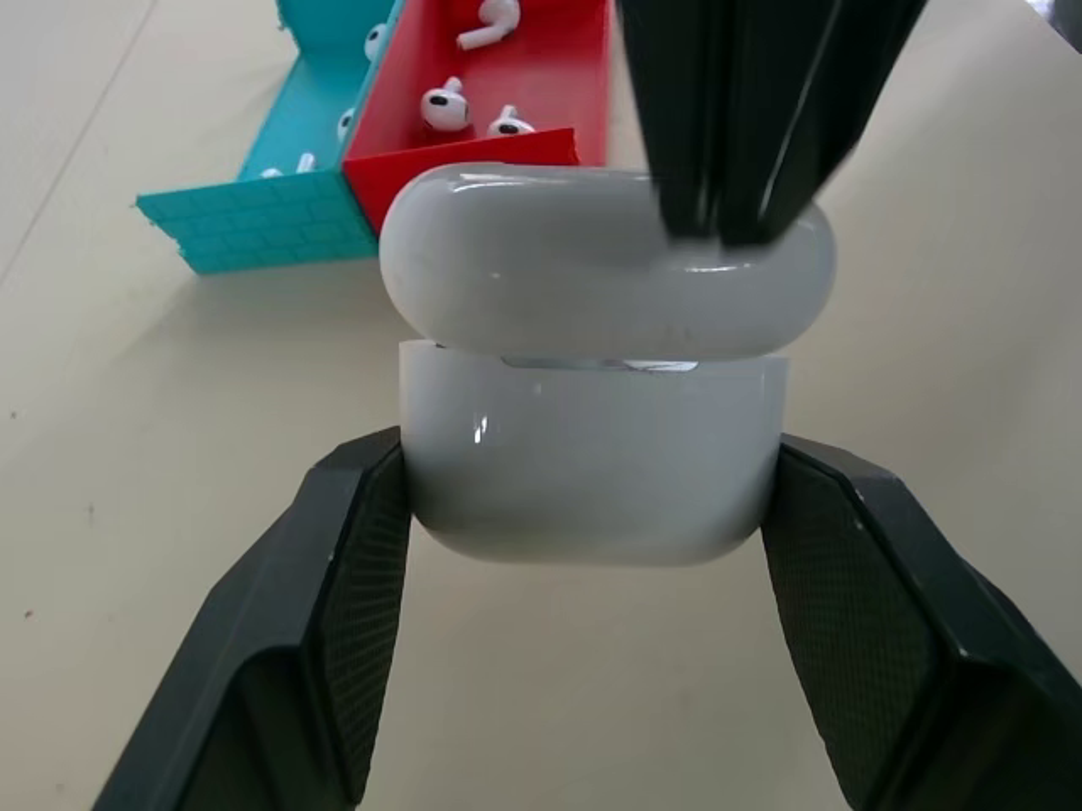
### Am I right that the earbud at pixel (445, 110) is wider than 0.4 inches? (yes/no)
Yes

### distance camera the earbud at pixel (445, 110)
I'd say 29 centimeters.

